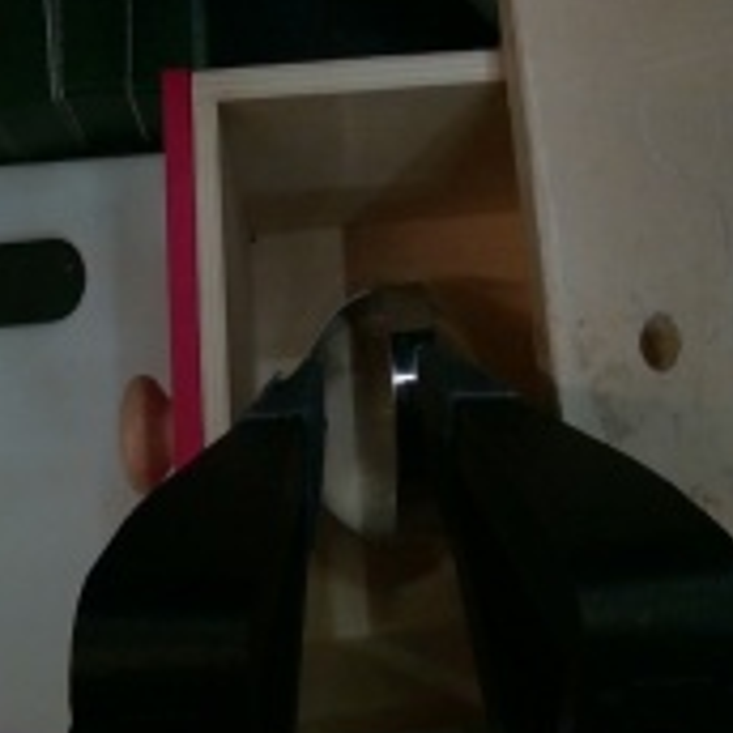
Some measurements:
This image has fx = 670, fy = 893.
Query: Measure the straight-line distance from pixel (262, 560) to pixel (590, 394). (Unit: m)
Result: The distance is about 0.079 meters.
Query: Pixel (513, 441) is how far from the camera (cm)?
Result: 10.0 centimeters, roughly.
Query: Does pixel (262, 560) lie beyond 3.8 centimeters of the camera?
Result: Yep
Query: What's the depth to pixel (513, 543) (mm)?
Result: Close to 91 millimeters.
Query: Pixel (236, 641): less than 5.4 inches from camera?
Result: Yep
